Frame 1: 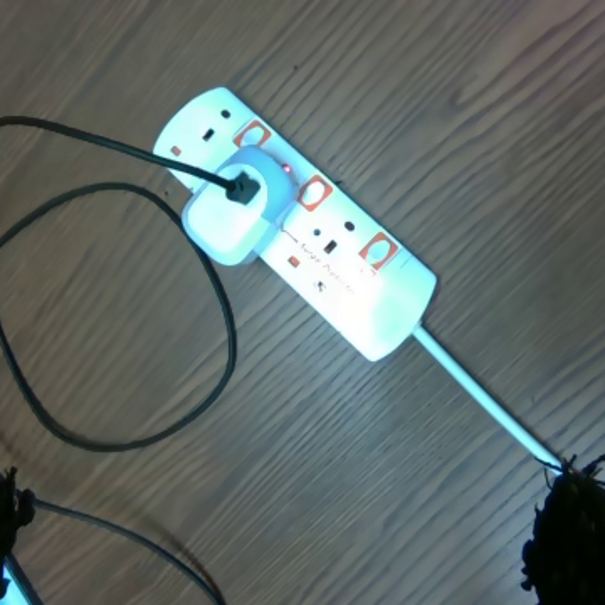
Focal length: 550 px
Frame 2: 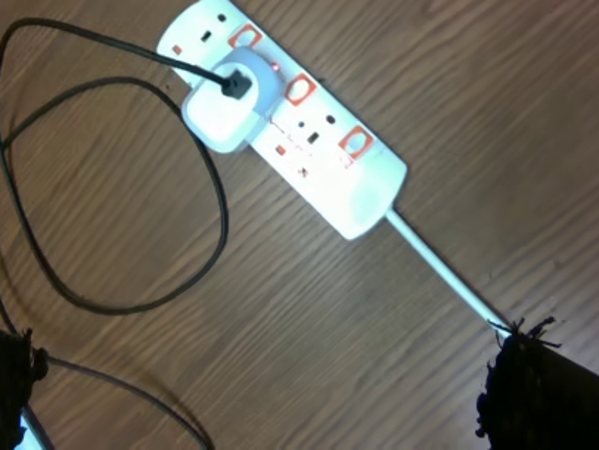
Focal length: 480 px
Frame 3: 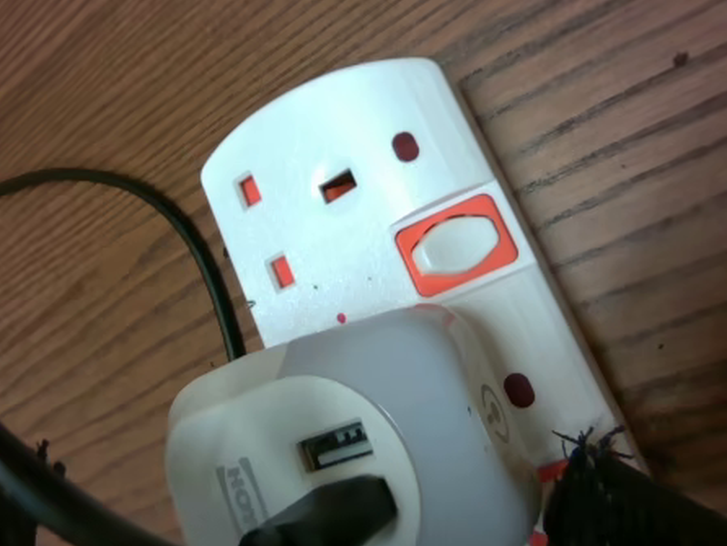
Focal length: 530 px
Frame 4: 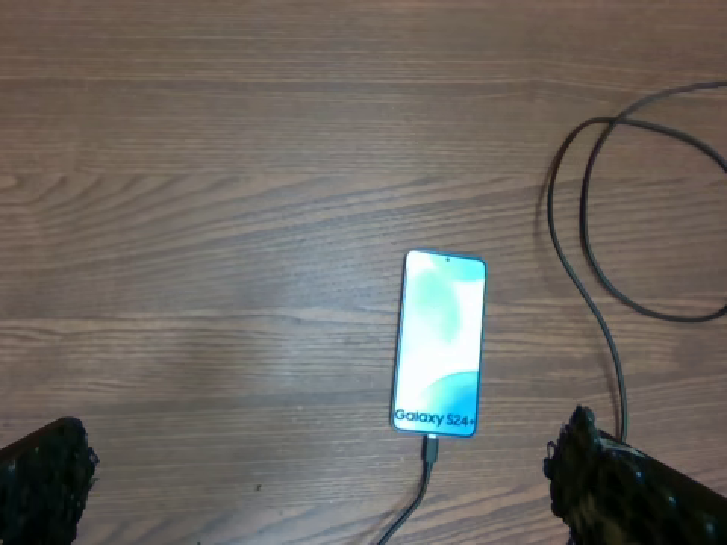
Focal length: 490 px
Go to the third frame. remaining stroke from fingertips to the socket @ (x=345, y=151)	4.9 centimetres
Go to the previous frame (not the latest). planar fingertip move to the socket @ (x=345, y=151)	0.8 centimetres right, 4.8 centimetres up
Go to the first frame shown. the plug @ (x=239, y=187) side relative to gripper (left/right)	left
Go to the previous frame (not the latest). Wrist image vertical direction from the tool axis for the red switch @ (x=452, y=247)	up
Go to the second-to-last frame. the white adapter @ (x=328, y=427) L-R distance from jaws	0.4 centimetres right
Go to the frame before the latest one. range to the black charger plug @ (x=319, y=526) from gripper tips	2.6 centimetres
